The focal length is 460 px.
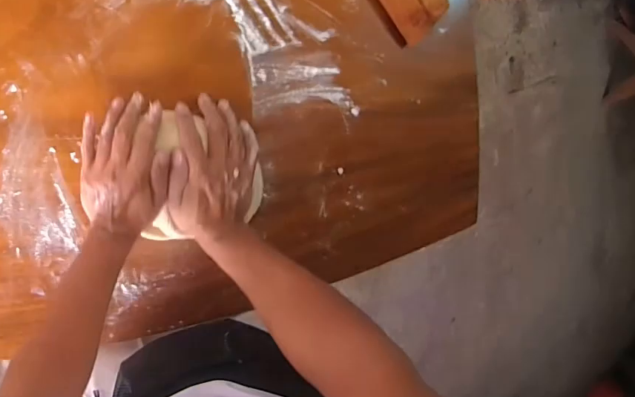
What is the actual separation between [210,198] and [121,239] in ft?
0.36

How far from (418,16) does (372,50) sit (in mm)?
88

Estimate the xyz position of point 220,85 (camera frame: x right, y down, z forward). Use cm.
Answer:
(-11.6, -13.6, 53.3)

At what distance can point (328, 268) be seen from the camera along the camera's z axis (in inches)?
28.17

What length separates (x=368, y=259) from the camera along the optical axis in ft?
2.44

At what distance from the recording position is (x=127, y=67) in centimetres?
47.7

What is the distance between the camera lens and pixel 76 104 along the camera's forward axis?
467 millimetres

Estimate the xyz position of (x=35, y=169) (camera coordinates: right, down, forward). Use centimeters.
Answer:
(-33.3, -2.8, 46.9)

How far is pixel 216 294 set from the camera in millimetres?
629

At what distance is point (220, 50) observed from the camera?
1.701 feet

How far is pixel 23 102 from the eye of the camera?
0.44 m

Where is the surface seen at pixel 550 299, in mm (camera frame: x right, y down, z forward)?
(1427, 626, 2428)

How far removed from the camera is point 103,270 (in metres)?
0.42

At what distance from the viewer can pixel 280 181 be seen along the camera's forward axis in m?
0.61

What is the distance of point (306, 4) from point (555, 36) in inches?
73.07
